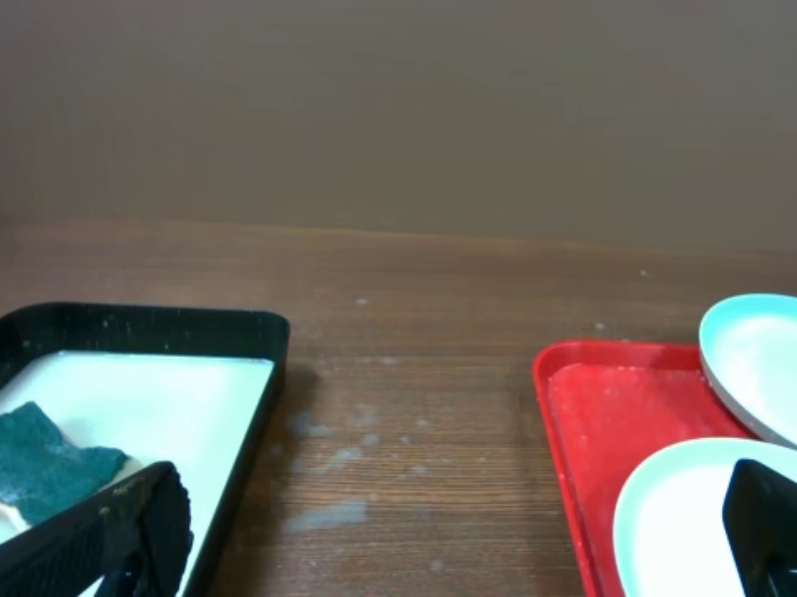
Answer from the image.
Is the sponge positioned to the left or right of the gripper in this frame? Reply in plain English.
Answer:
Going by the photo, left.
Lateral offset, tool tip to the red tray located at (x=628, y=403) in cm? Round it. Reply in plain English.
Answer:
Should be 12 centimeters to the right.
Distance from the jaw tips to the red tray along the approach axis in cm? Round it. Reply in plain English.
Answer:
Close to 24 centimeters.
